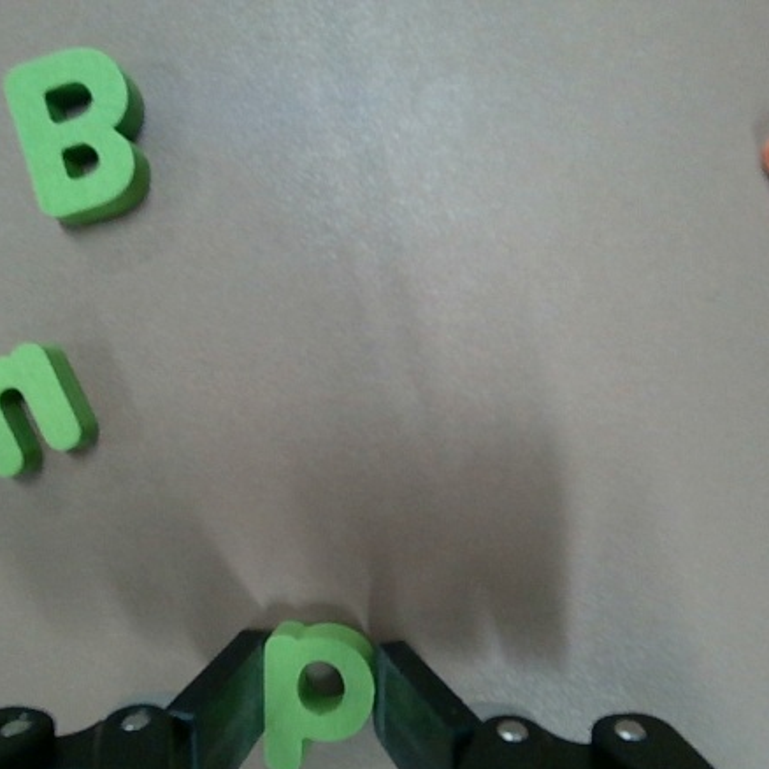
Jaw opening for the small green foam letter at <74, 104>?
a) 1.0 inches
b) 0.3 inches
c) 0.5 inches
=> a
